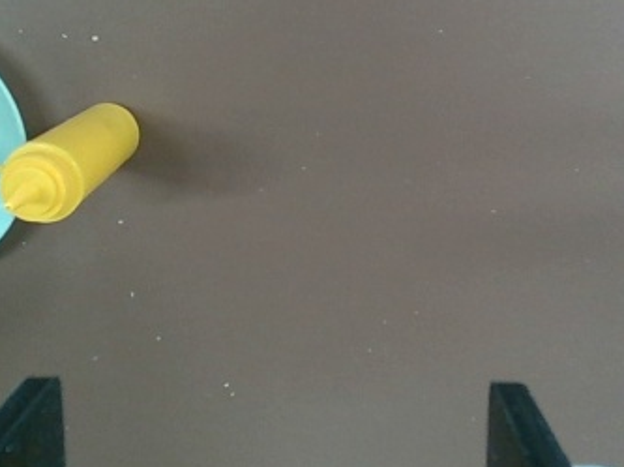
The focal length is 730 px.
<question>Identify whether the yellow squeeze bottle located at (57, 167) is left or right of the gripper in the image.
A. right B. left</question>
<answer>B</answer>
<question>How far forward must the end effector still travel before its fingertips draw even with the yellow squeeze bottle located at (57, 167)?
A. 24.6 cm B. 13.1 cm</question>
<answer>A</answer>
